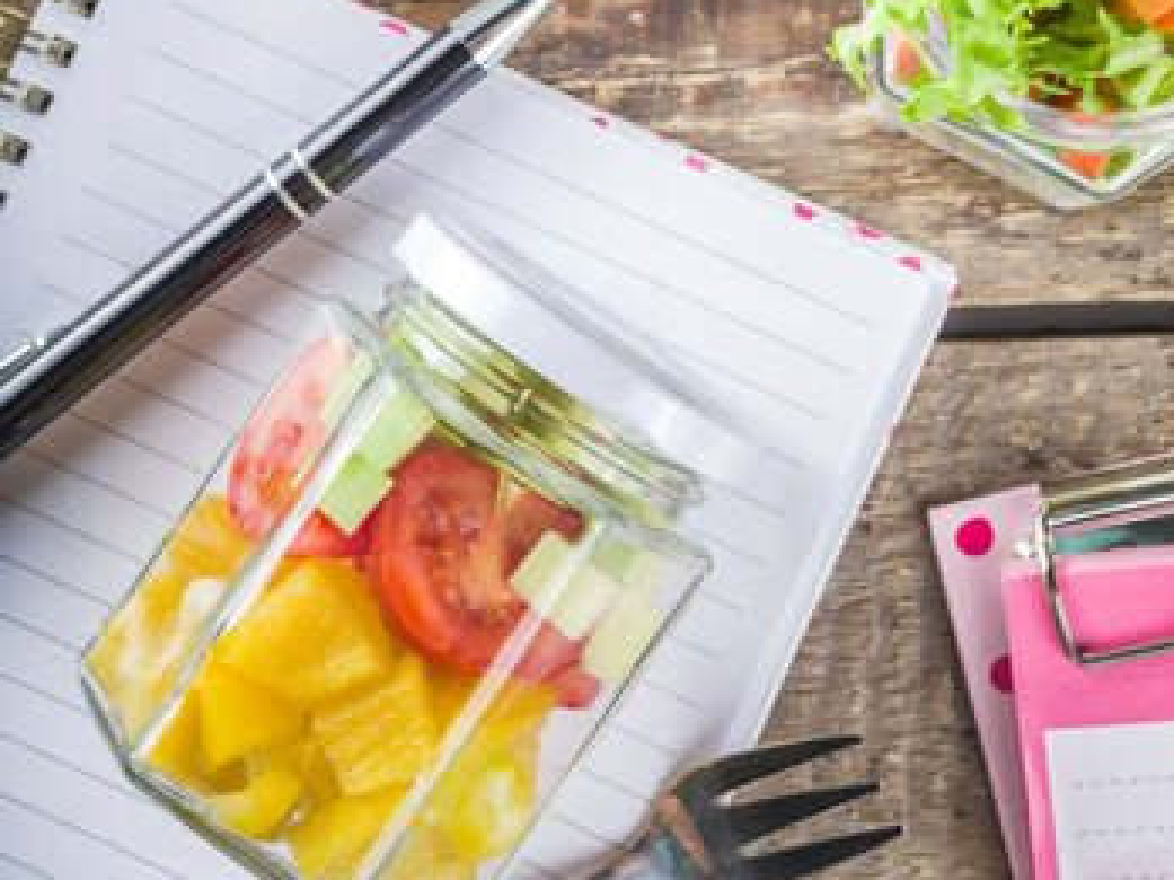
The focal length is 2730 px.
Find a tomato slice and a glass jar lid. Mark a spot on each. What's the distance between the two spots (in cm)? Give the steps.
Tomato slice: pixel (468, 570), depth ≈ 40.9 cm
Glass jar lid: pixel (573, 343), depth ≈ 40.4 cm
Gap in the image plane ≈ 3.8 cm
Depth gap = 40.9 - 40.4 = 0.5 cm
Straight-line distance = sqrt(gap in the image plane^2 + depth gap^2) = sqrt(3.8^2 + 0.5^2) = 3.8 cm
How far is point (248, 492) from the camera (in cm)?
42.4
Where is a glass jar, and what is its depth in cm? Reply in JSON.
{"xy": [414, 583], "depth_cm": 40.6}
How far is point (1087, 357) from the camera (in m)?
0.445
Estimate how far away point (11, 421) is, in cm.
43.0
